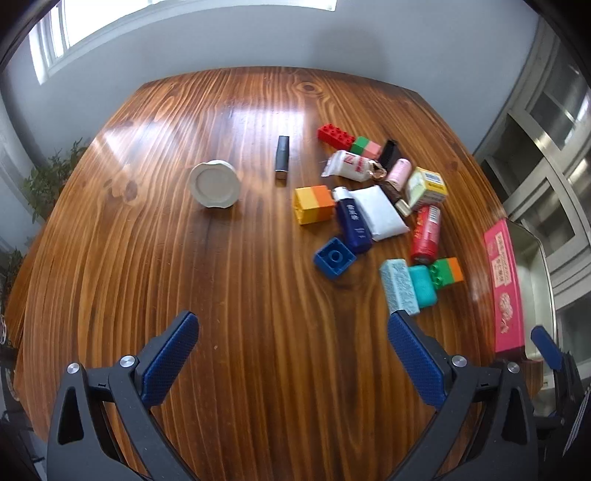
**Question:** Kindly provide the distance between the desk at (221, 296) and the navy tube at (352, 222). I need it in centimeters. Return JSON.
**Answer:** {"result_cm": 17}

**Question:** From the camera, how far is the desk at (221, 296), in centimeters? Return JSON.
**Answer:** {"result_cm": 23}

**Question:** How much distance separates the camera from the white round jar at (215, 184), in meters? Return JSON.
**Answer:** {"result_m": 0.25}

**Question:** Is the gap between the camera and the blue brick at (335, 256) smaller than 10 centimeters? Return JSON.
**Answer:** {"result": false}

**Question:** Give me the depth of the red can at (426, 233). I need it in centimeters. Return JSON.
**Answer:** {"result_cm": 25}

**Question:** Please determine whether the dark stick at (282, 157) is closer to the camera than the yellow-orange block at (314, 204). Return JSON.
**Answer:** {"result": false}

